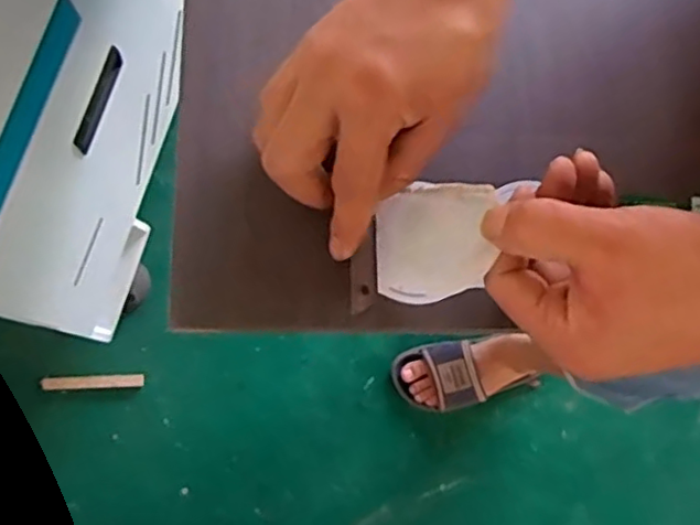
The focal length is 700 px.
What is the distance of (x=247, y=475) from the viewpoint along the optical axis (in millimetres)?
1185

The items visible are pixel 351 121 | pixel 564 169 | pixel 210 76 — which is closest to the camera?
pixel 351 121

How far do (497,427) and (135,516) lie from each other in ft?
2.11

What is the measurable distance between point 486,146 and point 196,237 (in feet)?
0.53

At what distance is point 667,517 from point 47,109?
123.6cm

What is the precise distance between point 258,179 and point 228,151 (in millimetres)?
21

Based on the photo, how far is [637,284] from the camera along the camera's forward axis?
0.28 m

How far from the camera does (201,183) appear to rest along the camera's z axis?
36.4 centimetres

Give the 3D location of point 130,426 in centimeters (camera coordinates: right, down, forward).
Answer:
(-37.3, 27.9, 118.8)

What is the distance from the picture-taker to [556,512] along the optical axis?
4.081ft

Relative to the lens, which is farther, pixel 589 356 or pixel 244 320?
pixel 244 320

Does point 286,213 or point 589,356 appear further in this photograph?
point 286,213

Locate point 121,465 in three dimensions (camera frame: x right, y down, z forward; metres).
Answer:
(-0.387, 0.345, 1.182)

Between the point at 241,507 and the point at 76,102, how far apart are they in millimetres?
760

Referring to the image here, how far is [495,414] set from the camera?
125.1 cm

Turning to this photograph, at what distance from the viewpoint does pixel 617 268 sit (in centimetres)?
28.3

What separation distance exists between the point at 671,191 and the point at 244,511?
3.242 feet

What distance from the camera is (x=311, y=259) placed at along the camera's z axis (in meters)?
0.37

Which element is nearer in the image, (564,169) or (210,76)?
(564,169)

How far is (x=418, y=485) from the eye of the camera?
4.011 ft

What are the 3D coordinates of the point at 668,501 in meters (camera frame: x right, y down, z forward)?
(0.588, 0.441, 1.289)

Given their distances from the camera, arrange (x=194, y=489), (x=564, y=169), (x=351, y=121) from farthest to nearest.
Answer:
(x=194, y=489) > (x=564, y=169) > (x=351, y=121)

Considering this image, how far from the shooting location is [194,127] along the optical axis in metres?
0.37
